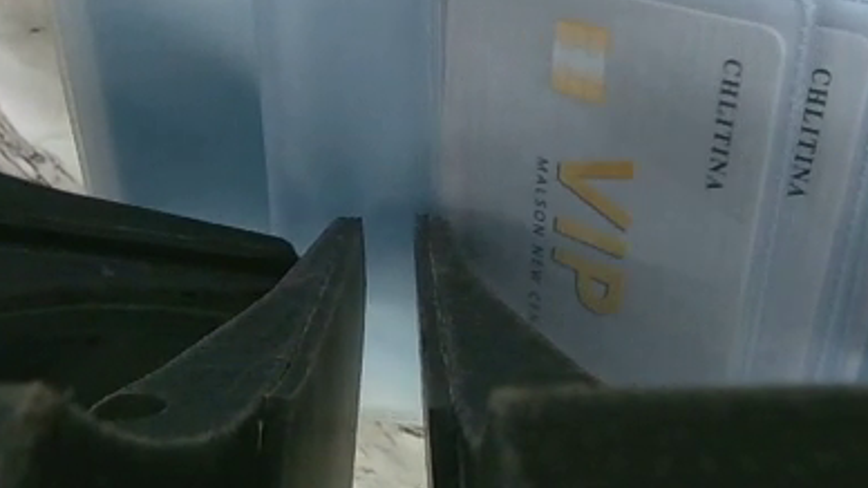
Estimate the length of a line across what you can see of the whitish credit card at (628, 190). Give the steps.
Actual span: about 5.2 cm
Opposite edges: (441, 151), (771, 220)
Span in pixels = sqrt((771 - 441)^2 + (220 - 151)^2) = 337 px
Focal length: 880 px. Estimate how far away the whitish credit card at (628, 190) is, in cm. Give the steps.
Depth = focal length * actual span / span in pixels = 880 * 5.2 / 337 = 13.6 cm
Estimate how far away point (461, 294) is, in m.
0.104
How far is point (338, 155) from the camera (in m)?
0.149
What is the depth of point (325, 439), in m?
0.094
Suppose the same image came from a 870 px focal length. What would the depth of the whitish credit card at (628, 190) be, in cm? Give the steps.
Depth = focal length * actual span / span in pixels = 870 * 5.2 / 337 = 13.4 cm
